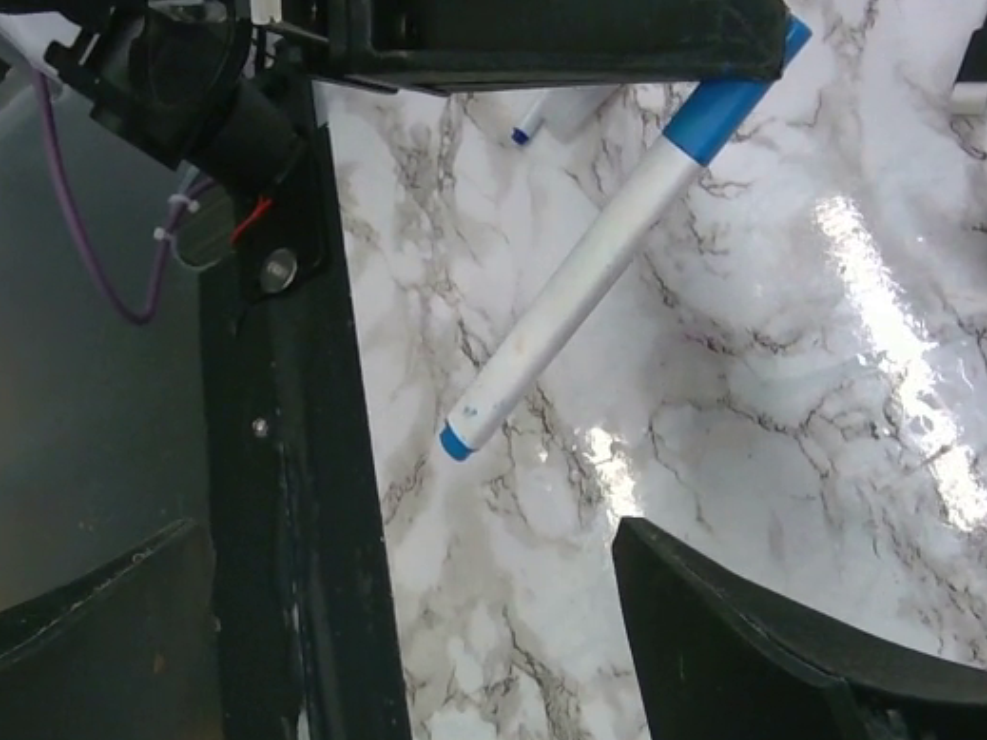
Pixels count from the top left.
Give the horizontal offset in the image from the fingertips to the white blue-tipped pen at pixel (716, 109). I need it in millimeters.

62 mm right

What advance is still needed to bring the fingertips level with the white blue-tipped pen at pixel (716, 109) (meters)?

around 0.066 m

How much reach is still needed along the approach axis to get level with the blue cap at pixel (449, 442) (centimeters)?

around 4.5 cm

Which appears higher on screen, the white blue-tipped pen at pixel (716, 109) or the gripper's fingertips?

the white blue-tipped pen at pixel (716, 109)

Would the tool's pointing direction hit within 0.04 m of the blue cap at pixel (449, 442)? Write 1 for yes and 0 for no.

1

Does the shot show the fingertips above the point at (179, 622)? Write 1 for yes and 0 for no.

1

